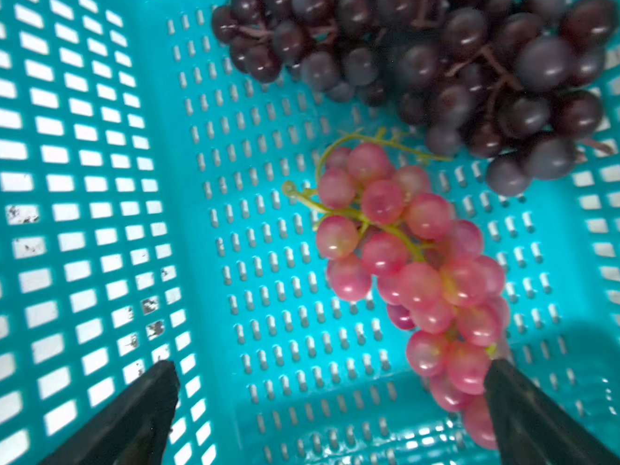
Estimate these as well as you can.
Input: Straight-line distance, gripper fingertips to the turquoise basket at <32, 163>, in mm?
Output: About 127 mm straight-line.
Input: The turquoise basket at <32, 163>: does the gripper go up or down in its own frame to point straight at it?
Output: Go up.
